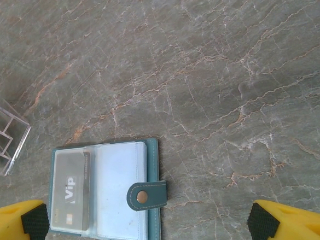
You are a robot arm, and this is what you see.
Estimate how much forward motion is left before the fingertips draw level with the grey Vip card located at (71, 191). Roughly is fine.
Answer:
Around 12 cm forward.
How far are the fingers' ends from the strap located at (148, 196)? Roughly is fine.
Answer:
approx 8 cm
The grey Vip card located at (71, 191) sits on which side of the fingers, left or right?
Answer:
From what I can see, left.
